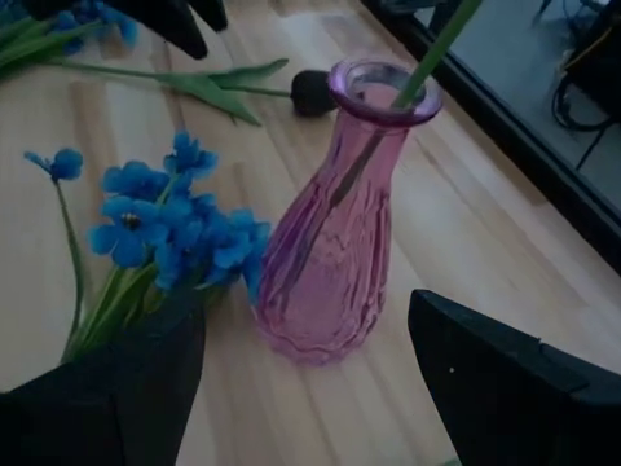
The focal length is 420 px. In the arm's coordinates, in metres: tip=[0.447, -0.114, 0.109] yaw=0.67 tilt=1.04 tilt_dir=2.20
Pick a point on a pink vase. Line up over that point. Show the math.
Pink vase: pixel (340, 233)
Going straight down, the gripper lands at: (279, 428)
Error right in the image ~ 0.017 m
Error up in the image ~ 0.046 m
Image right, in the arm's axes = (cos(yaw), sin(yaw)) = (cos(0.67), sin(0.67)) = (0.784, 0.621)
Image up, in the arm's axes = (-sin(yaw), cos(yaw)) = (-0.621, 0.784)
Move = error right * image right + error up * image up = 0.017 * (0.784, 0.621) + 0.046 * (-0.621, 0.784) = (-0.015, 0.047) m
New position = tip + move = (0.447, -0.114) + (-0.015, 0.047) = (0.432, -0.067) m
Length of the move = sqrt((-0.015)**2 + 0.047**2) = 0.049 m
Already lined up (within 0.02 m)? 0.049 >= 0.02, so no
